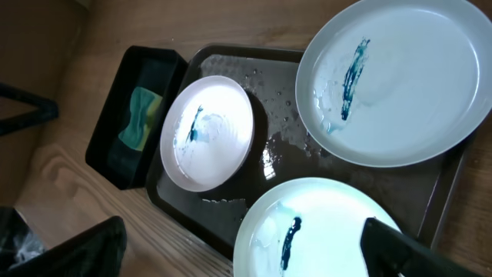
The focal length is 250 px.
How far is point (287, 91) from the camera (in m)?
0.35
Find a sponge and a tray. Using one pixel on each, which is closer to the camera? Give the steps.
Sponge: at (146, 100), depth ≈ 46.4 cm
Tray: at (410, 189), depth ≈ 24.9 cm
Comparison: 24.9 < 46.4
Answer: tray
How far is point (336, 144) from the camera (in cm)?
29.0
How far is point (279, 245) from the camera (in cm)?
29.3
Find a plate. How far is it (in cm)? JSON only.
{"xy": [297, 241], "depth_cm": 28.5}
